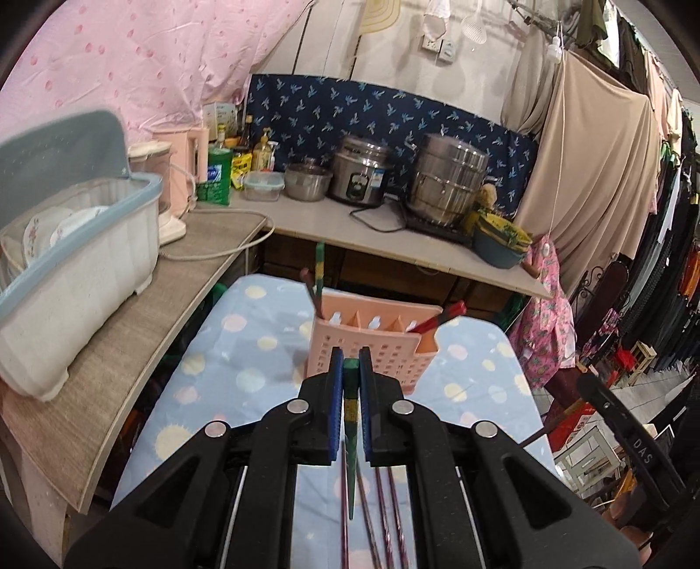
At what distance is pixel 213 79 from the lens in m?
0.72

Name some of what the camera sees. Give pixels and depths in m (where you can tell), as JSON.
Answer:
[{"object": "pink perforated utensil holder", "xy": [376, 345]}, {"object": "grey-blue lid", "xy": [73, 153]}, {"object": "spotted blue tablecloth", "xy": [244, 349], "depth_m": 0.425}, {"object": "rice cooker", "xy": [363, 174], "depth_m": 0.946}, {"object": "green chopstick", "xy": [351, 438]}, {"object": "wooden counter", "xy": [145, 315], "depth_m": 0.341}]

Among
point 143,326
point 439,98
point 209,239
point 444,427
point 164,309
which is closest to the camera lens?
point 444,427

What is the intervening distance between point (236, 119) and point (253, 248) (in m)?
0.70

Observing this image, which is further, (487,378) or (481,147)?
(481,147)

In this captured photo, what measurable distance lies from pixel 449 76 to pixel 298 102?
0.76 m

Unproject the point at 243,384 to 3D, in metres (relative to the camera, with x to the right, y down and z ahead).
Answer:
(-0.166, 0.154, 0.370)

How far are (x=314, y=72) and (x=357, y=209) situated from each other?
77.7 centimetres

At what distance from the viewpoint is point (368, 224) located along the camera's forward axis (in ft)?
2.95

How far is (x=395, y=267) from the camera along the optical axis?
2.968ft

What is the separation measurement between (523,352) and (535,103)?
1.21 meters

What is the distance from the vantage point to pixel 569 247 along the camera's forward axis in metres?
1.12

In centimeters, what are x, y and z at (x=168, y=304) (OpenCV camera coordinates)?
(-30.6, 3.5, 37.7)

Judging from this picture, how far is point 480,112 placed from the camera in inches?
42.27

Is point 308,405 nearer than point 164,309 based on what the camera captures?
Yes

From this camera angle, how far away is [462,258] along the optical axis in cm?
89.3

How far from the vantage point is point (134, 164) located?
0.38 meters

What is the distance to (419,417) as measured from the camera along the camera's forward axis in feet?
0.23
